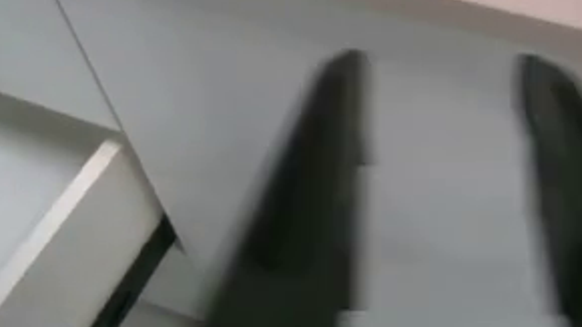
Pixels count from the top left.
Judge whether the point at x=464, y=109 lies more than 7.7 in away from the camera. yes
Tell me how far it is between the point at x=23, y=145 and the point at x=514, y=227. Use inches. around 22.0 in
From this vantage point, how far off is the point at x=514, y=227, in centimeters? around 44.0 cm
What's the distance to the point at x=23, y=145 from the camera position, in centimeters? around 77.8 cm
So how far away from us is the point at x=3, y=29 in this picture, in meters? around 0.502 m
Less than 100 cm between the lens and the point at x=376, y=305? yes
